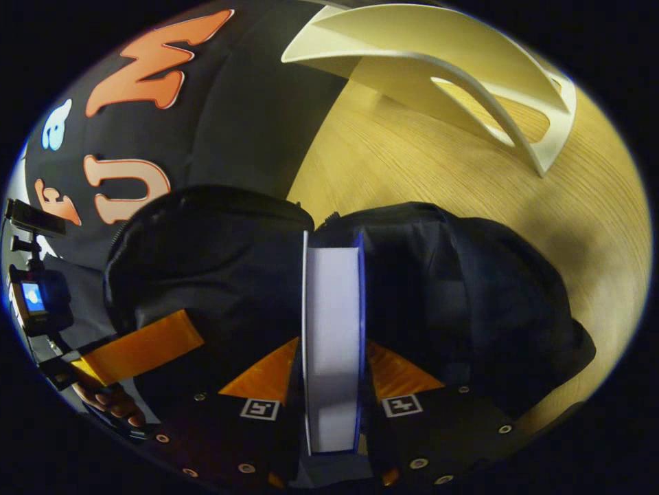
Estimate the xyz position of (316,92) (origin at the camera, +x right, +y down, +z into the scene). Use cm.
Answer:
(-2.6, -43.6, 41.6)

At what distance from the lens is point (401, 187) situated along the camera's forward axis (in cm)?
26.1

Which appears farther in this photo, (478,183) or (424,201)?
(424,201)

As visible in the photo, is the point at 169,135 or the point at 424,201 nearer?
the point at 424,201

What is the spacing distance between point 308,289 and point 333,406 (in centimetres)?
8.5

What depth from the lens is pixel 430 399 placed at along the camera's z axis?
60 millimetres

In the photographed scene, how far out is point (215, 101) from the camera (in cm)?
34.9

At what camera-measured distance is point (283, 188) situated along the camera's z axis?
0.699 m

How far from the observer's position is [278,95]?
395mm

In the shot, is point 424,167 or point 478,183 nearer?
point 478,183

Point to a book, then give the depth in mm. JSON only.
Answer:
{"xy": [331, 323], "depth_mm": 119}

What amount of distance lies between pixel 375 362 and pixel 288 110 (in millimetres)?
588

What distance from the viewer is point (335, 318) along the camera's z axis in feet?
0.395

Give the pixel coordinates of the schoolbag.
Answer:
(444, 289)

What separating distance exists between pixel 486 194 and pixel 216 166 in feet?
2.050

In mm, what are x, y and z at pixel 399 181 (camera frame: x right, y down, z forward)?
(92, -98, 264)

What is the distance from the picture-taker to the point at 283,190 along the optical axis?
711 mm

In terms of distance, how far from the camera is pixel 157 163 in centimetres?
43.0

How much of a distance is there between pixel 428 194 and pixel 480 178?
0.068 metres
